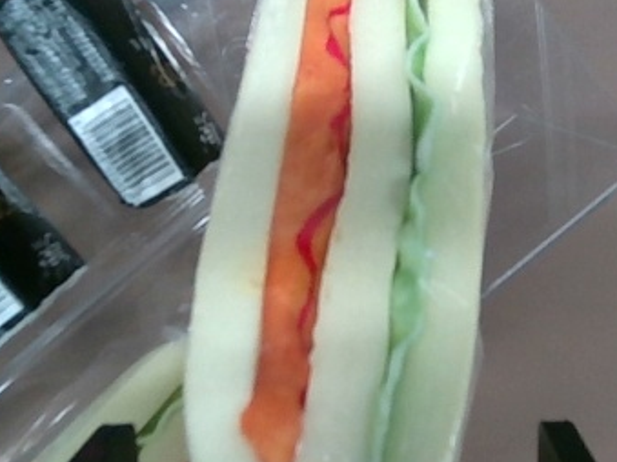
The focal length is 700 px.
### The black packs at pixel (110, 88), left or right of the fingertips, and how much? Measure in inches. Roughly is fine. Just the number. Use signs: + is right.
-3

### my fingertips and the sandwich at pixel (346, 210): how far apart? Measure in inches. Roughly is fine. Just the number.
2

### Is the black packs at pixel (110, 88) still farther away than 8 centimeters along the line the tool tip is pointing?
no

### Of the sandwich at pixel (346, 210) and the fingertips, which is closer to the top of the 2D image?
the sandwich at pixel (346, 210)

